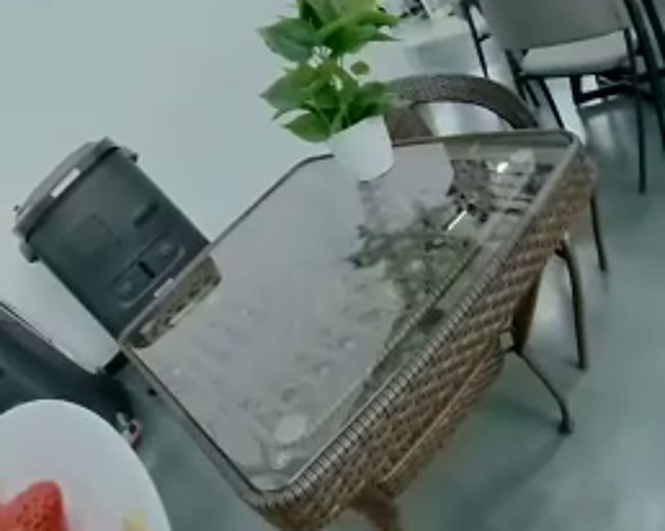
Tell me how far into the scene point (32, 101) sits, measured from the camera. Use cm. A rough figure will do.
156 cm

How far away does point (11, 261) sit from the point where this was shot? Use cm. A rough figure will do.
155 cm

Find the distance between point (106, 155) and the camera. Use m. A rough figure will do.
1.38 m

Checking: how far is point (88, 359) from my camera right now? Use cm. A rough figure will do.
180 cm

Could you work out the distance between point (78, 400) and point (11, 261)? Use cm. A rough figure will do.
85 cm

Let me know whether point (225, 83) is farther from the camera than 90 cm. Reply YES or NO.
YES

